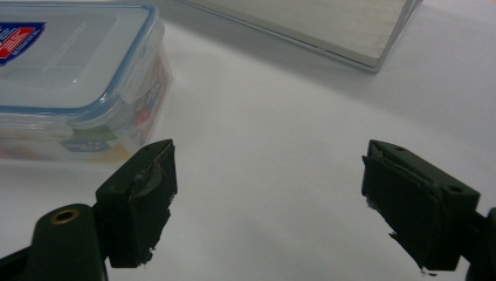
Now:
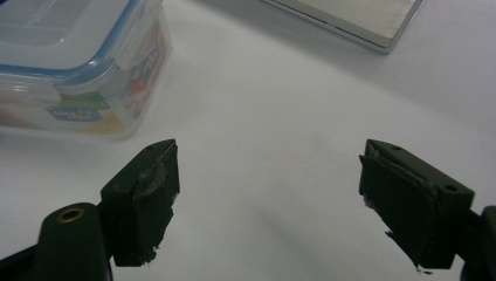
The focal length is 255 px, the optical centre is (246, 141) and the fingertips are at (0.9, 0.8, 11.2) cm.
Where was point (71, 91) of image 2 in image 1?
[83, 126]
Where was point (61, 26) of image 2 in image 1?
[75, 68]
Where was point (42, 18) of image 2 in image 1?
[58, 62]
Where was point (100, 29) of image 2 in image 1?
[107, 69]
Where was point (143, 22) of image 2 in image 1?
[145, 60]
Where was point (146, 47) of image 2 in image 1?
[149, 81]
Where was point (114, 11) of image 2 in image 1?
[119, 52]
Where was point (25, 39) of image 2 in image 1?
[43, 82]
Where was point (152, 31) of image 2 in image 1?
[154, 66]
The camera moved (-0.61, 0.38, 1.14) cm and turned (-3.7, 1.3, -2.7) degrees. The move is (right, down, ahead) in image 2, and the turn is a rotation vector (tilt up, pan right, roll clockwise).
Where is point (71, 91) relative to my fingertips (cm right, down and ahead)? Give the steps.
In image 1: (83, 126)
Lens distortion: small
Without the rotation = (83, 126) rotated by (3.7, -1.3, 2.7) degrees = (75, 101)
Parallax in y = 101 − 91 = 10 px
Pixels from centre = 101 − 141 = -40 px
Depth = (focal length × move down − pixels from centre × move ahead) ÷ parallax = (255 × 0.38 − (-40) × 1.14) ÷ 10 = (96.9 − (-45.6)) ÷ 10 = 142.5 ÷ 10 = 14.2 cm
Right of the camera ≈ -9.9 cm
Down from the camera ≈ -2.8 cm
From the fingertips = (right, down, depth) − fingertips = (-9.9, -2.8, 14.2) − (0.9, 0.8, 11.2) = (-10.8, -3.6, 3.0) cm
Between the fingers? no
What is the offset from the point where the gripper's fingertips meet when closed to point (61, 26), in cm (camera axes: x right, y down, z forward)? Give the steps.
In image 1: (75, 68)
Lens distortion: small
Without the rotation = (75, 68) rotated by (3.7, -1.3, 2.7) degrees = (67, 40)
Parallax in y = 40 − 26 = 14 px
Pixels from centre = 40 − 141 = -101 px
Depth = (focal length × move down − pixels from centre × move ahead) ÷ parallax = (255 × 0.38 − (-101) × 1.14) ÷ 14 = (96.9 − (-115.14)) ÷ 14 = 212.04 ÷ 14 = 15.1 cm
Right of the camera ≈ -11.1 cm
Down from the camera ≈ -6.9 cm
From the fingertips = (right, down, depth) − fingertips = (-11.1, -6.9, 15.1) − (0.9, 0.8, 11.2) = (-12.0, -7.7, 3.9) cm
Between the fingers? no
